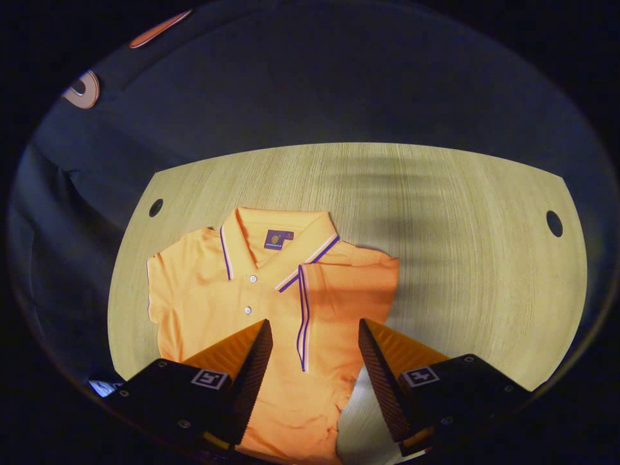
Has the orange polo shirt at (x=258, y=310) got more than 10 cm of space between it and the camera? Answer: Yes
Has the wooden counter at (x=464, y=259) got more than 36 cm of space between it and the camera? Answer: No
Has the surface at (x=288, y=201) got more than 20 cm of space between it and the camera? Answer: Yes
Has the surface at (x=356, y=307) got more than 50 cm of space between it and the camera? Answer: No
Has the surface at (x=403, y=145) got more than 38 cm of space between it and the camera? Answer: No
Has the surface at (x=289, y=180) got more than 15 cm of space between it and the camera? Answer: Yes
